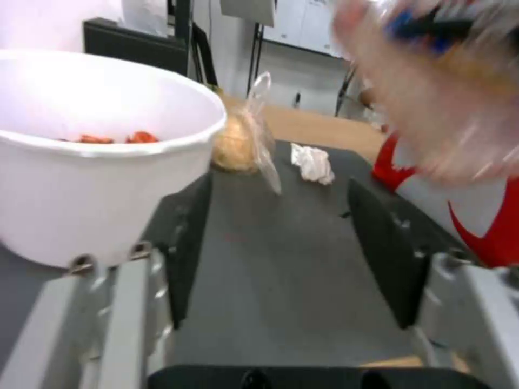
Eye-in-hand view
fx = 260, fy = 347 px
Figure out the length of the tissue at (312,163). Approximately 65mm.
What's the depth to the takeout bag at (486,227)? Approximately 336mm.
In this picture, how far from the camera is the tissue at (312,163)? Approximately 422mm.
